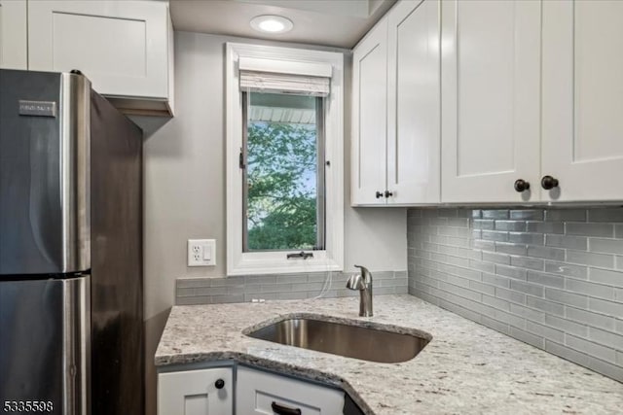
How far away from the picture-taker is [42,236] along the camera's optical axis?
936 millimetres

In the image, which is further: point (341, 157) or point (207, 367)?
point (341, 157)

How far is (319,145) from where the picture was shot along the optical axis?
6.59ft

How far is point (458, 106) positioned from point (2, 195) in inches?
48.2

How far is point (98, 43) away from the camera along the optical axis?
1406 mm

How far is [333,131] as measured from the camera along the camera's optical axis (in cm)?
197

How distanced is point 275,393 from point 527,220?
100 cm

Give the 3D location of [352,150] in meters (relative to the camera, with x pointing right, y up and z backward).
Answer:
(0.21, 0.30, -1.95)

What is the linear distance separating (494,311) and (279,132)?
4.16 feet

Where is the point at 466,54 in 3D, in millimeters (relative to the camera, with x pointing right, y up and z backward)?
(439, 432, -1069)

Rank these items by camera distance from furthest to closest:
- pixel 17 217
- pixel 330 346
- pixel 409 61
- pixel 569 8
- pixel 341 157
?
pixel 341 157 > pixel 330 346 > pixel 409 61 > pixel 17 217 > pixel 569 8

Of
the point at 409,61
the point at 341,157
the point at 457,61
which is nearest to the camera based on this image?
the point at 457,61

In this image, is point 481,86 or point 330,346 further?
point 330,346

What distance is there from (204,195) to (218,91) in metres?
0.51

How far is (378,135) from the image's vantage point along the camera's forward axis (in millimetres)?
1640

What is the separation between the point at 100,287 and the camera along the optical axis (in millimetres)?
1111

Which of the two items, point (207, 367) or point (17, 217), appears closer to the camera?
point (17, 217)

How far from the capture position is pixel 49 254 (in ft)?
3.08

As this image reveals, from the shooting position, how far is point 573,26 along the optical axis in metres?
0.77

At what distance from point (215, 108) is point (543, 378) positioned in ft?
5.41

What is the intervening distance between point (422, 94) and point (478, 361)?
87 cm

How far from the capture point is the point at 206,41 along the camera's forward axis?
181cm

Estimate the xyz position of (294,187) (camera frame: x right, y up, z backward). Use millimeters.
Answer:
(-89, 107, -1972)
